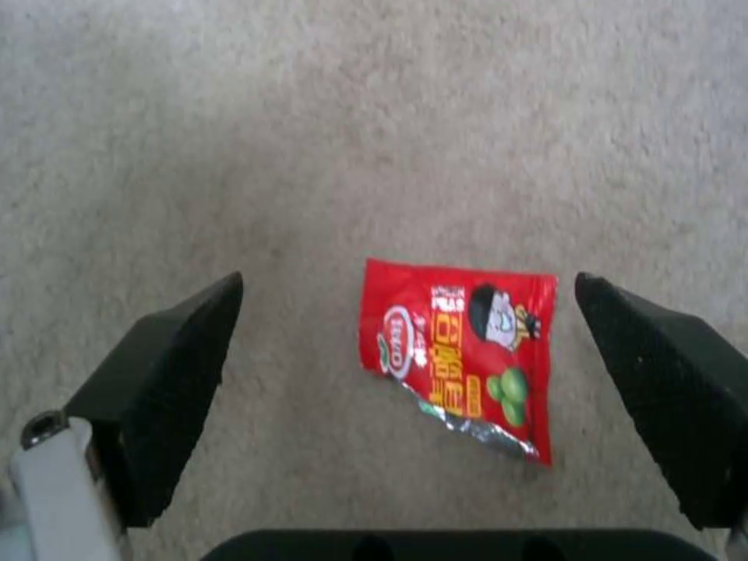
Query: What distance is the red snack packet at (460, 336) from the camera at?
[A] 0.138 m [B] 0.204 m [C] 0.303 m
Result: A
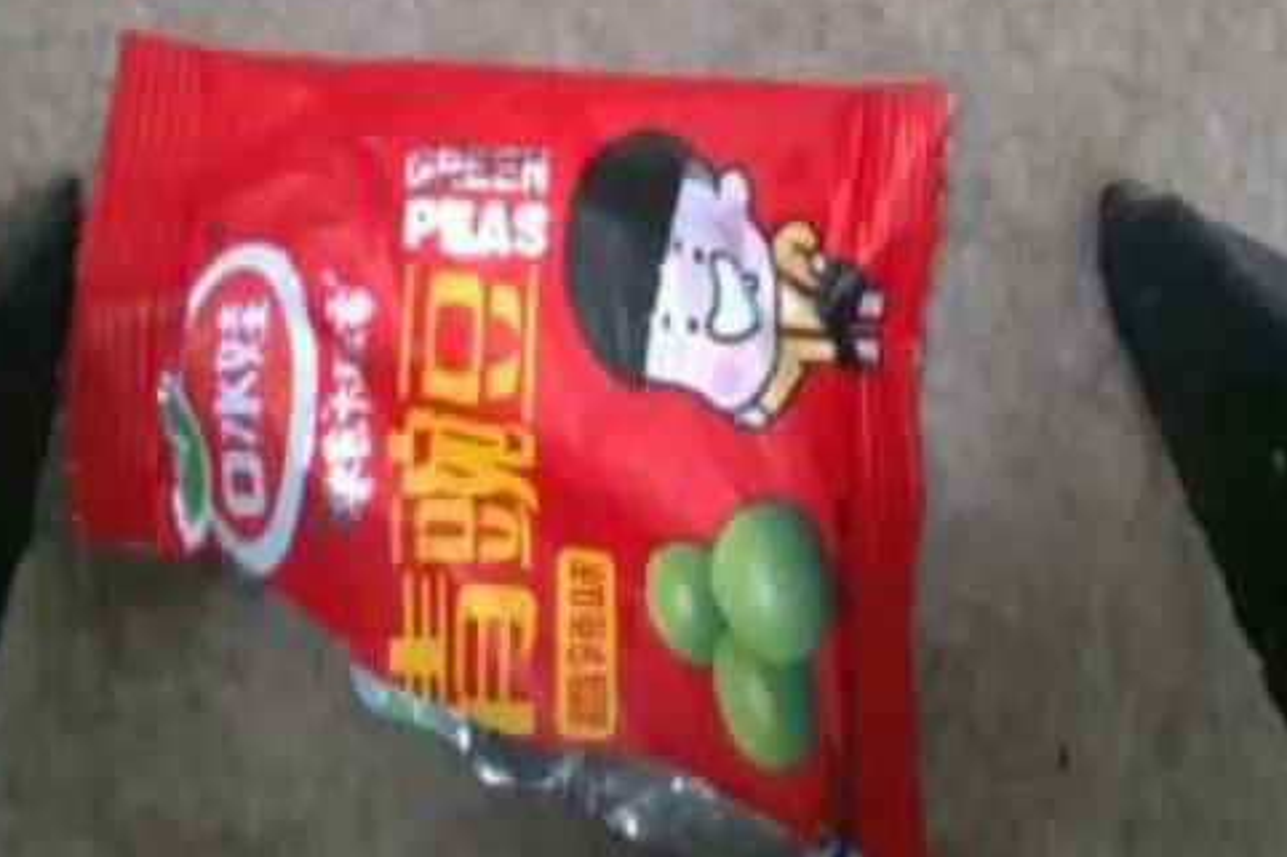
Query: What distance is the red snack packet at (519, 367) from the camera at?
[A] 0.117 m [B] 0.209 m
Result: A
